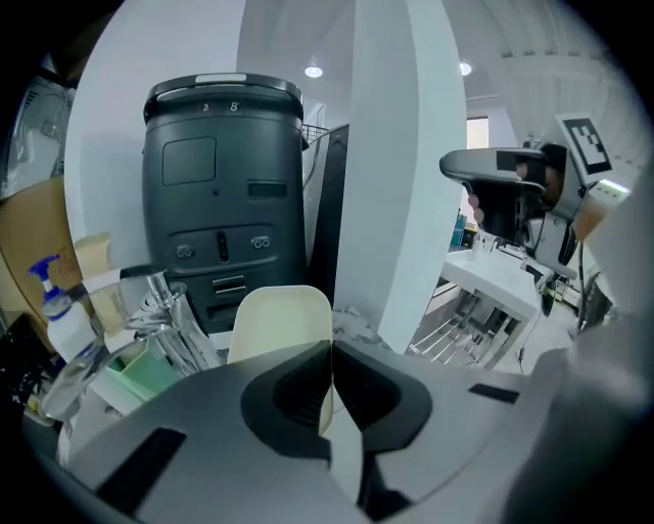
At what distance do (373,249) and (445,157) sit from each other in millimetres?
232

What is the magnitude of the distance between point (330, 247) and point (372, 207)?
37.4 centimetres

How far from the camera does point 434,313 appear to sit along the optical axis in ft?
3.709

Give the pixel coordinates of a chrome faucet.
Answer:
[169,306]

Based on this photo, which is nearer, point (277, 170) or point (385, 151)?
point (385, 151)

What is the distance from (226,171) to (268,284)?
0.370 meters

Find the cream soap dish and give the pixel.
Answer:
(280,319)

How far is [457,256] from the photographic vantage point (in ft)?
2.215

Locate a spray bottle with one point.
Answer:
[59,306]

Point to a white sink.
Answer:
(498, 273)

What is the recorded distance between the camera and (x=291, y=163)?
17.18 inches

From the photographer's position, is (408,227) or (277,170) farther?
(277,170)

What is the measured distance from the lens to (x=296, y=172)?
46.3 centimetres

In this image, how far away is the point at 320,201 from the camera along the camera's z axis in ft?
2.358

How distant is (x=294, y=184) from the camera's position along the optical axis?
468mm

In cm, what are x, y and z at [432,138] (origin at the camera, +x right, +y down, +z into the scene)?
(18.8, -22.6, 20.3)

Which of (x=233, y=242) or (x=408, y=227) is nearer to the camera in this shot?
(x=408, y=227)

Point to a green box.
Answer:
(138, 374)

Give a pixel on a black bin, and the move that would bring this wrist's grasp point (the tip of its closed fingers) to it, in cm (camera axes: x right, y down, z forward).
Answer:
[225,194], offset (-29.5, -24.2, 25.0)

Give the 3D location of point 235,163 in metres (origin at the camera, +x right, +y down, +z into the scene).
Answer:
(-0.256, -0.273, 0.341)

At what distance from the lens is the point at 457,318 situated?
1.032m

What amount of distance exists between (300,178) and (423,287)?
512mm

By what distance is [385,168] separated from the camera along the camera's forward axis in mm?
267
